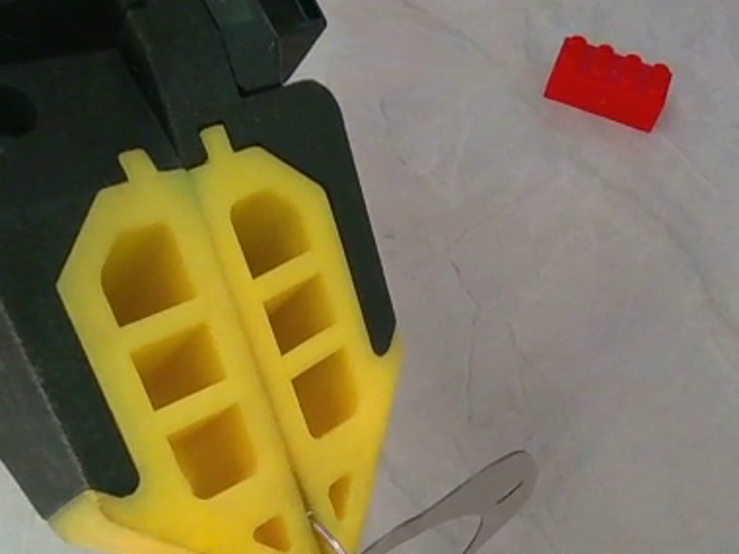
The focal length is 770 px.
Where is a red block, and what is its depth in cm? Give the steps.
Position in the image: (594, 78)
Edge pixels: (556, 64), (664, 101)
Span in pixels = sqrt((664 - 556)**2 + (101 - 64)**2) = 114 px
Physical span ~ 6.2 cm
Depth = focal length * physical span / span in pixels = 770 * 6.2 / 114 = 41.9 cm
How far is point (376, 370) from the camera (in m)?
0.113
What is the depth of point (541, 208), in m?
0.388
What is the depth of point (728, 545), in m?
0.308
